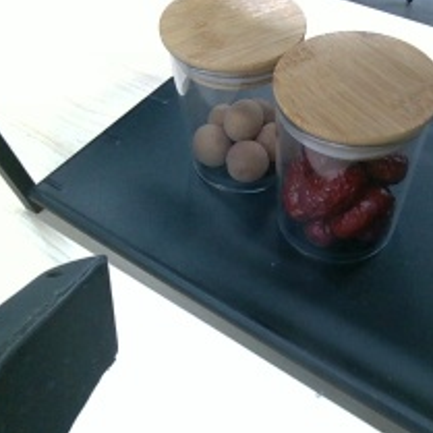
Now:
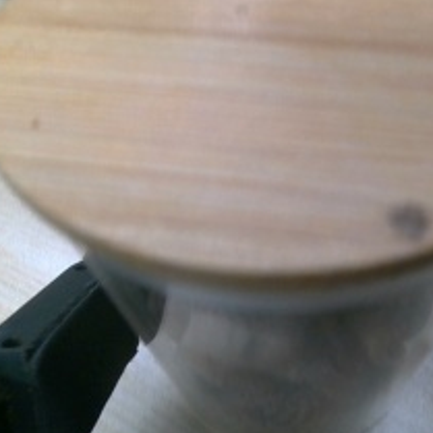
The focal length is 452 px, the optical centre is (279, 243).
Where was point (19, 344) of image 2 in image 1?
on the gripper
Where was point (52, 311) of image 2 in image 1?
on the gripper
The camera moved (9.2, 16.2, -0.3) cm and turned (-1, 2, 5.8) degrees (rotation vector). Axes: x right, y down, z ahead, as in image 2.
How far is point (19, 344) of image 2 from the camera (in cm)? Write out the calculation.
In image 1: it moves with the camera, so can't triangulate
Estimated depth: about 6.0 cm
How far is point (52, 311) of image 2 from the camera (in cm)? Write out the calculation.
In image 1: it moves with the camera, so can't triangulate
Estimated depth: about 6.7 cm
